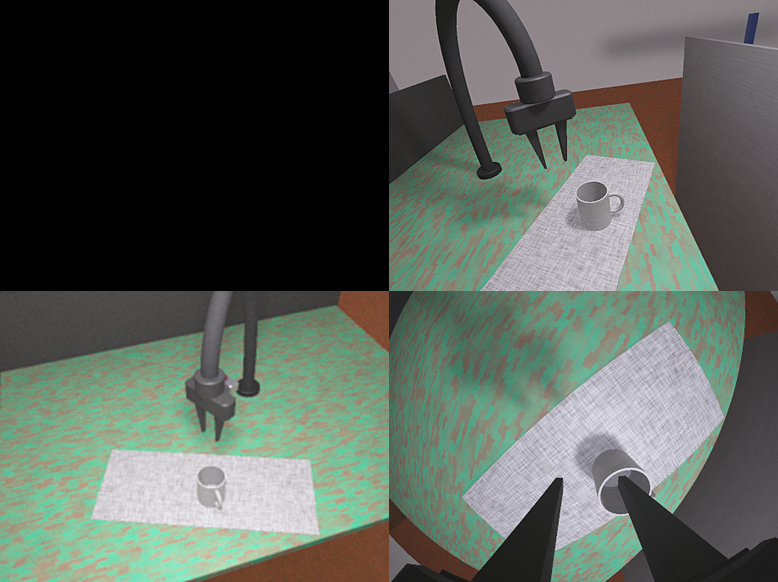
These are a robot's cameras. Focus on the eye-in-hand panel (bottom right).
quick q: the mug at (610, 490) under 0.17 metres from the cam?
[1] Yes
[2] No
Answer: [2] No
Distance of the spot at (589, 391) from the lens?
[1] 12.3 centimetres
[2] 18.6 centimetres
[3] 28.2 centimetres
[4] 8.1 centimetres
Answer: [3] 28.2 centimetres
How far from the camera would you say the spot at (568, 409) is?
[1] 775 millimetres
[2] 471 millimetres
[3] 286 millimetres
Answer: [3] 286 millimetres
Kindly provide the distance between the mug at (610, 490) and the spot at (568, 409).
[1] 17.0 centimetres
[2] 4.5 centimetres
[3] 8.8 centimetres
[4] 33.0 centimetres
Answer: [1] 17.0 centimetres
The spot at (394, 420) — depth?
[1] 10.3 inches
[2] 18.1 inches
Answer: [1] 10.3 inches
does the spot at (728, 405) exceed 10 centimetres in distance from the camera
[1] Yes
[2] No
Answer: [1] Yes
